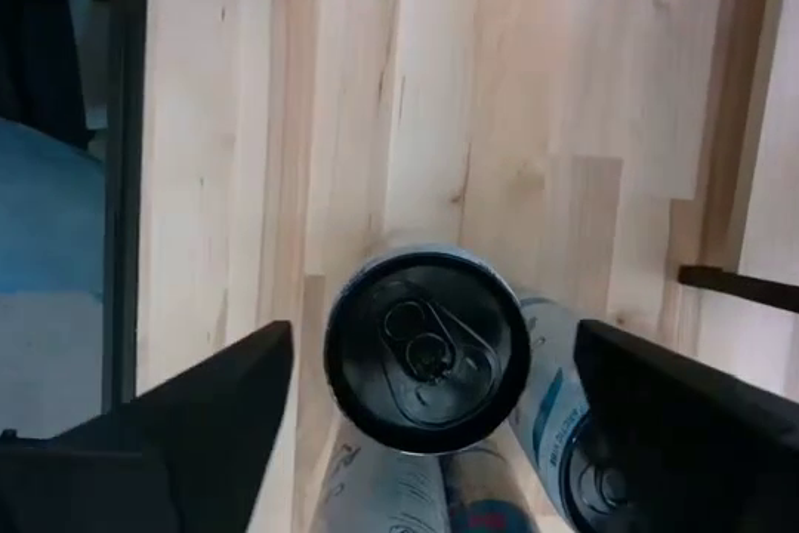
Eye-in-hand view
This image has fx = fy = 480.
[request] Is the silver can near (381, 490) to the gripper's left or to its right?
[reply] Left.
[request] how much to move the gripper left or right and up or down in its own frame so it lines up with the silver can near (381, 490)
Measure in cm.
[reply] 1.8 cm left, then 8.5 cm down.
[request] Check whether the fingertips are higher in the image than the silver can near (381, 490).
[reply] Yes.
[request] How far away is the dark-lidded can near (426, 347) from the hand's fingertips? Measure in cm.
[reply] 1.8 cm.
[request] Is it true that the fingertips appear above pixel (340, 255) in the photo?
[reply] No.
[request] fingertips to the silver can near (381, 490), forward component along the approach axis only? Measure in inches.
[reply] 1.6 in.
